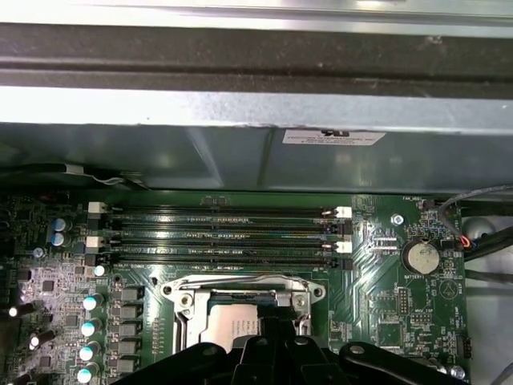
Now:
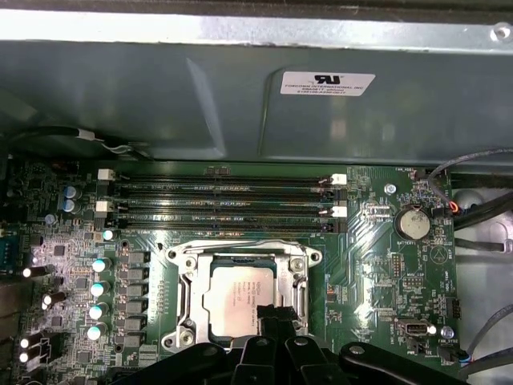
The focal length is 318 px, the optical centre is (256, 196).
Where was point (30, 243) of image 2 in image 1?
[18, 278]
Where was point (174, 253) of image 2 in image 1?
[169, 289]
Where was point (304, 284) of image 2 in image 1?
[306, 322]
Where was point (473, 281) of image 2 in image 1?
[484, 315]
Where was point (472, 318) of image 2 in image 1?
[483, 355]
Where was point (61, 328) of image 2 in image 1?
[49, 369]
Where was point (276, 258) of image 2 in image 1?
[277, 295]
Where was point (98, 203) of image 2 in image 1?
[88, 238]
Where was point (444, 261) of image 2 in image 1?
[454, 296]
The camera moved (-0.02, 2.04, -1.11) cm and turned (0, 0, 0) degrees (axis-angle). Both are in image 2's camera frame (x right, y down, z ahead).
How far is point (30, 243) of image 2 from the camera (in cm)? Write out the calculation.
Same point in image 1: (18, 278)
Lens distortion: small
Without the rotation = (18, 278) rotated by (0, 0, 0) degrees = (18, 278)
Disparity in y = 278 − 243 = 35 px
Pixels from centre = 278 − 196 = 82 px
Depth = (focal length × move down − pixels from centre × move ahead) / disparity = (318 × 2.04 − 82 × (-1.11)) / 35 = (648.72 − (-91.02)) / 35 = 739.74 / 35 = 21.1 cm
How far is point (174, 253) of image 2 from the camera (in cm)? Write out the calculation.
Same point in image 1: (169, 289)
Lens distortion: small
Without the rotation = (169, 289) rotated by (0, 0, 0) degrees = (169, 289)
Disparity in y = 289 − 253 = 36 px
Pixels from centre = 289 − 196 = 93 px
Depth = (focal length × move down − pixels from centre × move ahead) / disparity = (318 × 2.04 − 93 × (-1.11)) / 36 = (648.72 − (-103.23)) / 36 = 751.95 / 36 = 20.9 cm
